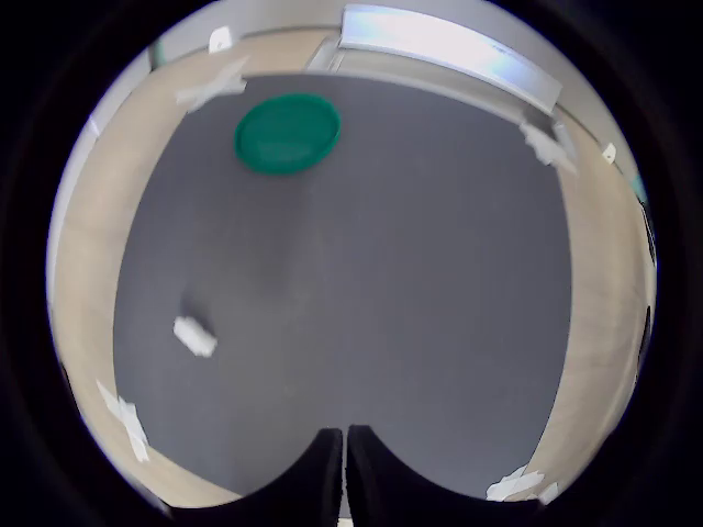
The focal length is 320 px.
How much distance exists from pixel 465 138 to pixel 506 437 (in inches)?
9.88

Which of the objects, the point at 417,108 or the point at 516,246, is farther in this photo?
the point at 417,108

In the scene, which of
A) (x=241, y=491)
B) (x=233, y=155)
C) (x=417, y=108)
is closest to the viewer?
(x=241, y=491)

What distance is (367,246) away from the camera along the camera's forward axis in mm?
197

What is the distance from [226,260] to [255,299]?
3.3 centimetres

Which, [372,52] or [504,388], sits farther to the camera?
[372,52]

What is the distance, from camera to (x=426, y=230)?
20.2 centimetres

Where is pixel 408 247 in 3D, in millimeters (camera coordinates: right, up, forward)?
(34, 16, 199)

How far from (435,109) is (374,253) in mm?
153

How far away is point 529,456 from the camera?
165mm

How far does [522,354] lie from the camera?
0.186 metres

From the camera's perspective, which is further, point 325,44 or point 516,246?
point 325,44

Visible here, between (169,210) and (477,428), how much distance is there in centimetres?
28.5

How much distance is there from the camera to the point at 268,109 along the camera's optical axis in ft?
0.719

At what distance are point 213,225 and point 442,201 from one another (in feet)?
0.530

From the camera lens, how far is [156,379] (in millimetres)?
166

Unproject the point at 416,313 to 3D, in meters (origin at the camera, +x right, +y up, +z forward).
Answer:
(0.038, -0.025, 0.189)

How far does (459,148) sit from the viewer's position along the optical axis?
22.2 centimetres

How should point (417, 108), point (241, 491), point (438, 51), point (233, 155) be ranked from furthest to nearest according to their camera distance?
1. point (438, 51)
2. point (417, 108)
3. point (233, 155)
4. point (241, 491)

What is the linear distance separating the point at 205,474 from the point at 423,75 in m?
0.446

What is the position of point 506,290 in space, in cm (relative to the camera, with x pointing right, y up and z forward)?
(10.8, -1.3, 19.6)

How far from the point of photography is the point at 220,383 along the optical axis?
0.563 ft

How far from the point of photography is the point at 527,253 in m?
0.204
